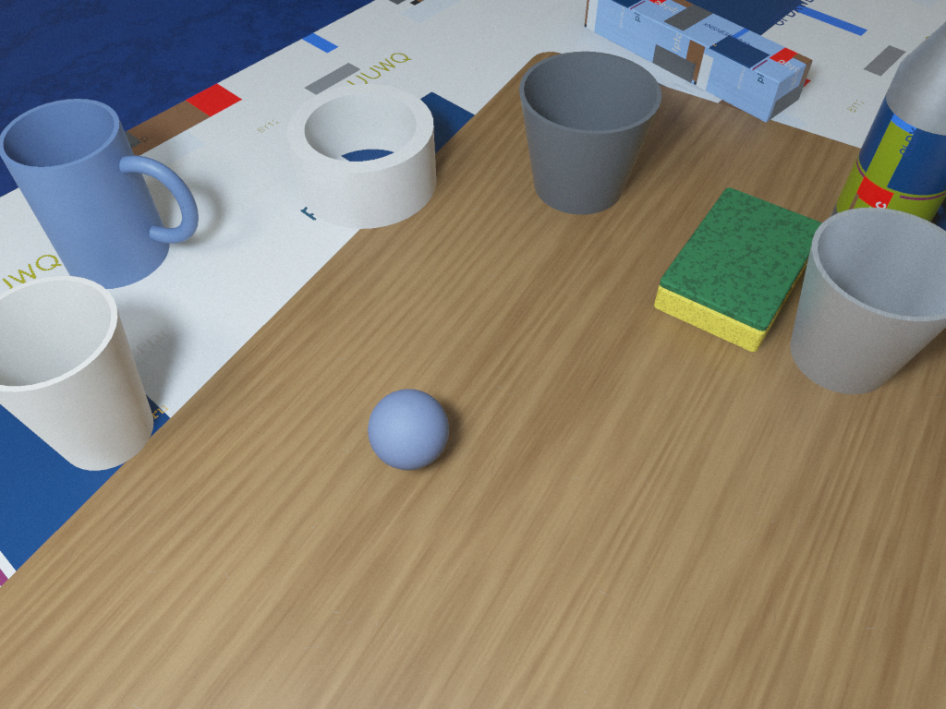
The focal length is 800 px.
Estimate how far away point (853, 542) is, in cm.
40.4
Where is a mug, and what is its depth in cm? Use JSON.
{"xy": [93, 191], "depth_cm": 46.1}
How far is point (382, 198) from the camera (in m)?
0.532
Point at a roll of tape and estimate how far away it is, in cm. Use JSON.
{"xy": [358, 129], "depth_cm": 58.8}
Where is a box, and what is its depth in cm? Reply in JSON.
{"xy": [705, 52], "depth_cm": 62.6}
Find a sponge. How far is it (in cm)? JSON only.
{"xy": [737, 268], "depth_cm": 48.7}
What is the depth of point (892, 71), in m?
0.662
